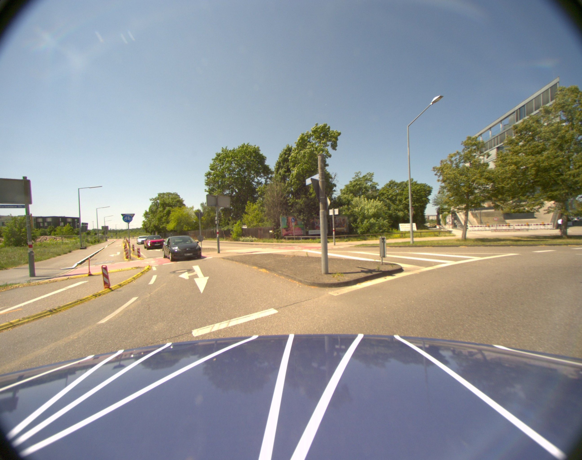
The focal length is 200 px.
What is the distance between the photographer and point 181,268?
10.2m

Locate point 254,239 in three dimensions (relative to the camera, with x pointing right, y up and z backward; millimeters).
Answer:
(-5216, -1036, -28613)

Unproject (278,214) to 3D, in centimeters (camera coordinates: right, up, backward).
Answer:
(-186, 239, -2769)

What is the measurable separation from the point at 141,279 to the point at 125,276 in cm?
160

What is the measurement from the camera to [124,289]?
21.9 ft

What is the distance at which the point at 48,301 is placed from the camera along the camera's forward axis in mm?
5869

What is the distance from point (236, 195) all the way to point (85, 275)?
3531cm

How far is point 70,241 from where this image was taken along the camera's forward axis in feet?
126

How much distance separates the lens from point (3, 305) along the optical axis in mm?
5731

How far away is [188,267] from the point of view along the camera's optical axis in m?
10.3

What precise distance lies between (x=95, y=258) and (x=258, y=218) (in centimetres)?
1877

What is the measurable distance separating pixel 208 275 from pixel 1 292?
6716mm

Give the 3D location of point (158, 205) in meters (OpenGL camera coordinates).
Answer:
(-43.36, 8.84, -66.53)

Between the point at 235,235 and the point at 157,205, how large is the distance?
49683mm

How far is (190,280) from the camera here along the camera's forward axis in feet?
24.3

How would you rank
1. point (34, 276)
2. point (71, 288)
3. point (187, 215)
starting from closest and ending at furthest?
point (71, 288) → point (34, 276) → point (187, 215)

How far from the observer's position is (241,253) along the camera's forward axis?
15.6m

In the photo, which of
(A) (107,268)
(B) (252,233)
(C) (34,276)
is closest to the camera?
(C) (34,276)

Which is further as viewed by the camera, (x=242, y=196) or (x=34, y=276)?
(x=242, y=196)

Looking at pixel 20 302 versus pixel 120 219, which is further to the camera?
pixel 120 219

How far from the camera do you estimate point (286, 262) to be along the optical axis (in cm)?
953

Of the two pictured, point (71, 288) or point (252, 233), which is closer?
point (71, 288)

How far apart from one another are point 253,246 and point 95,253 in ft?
52.5
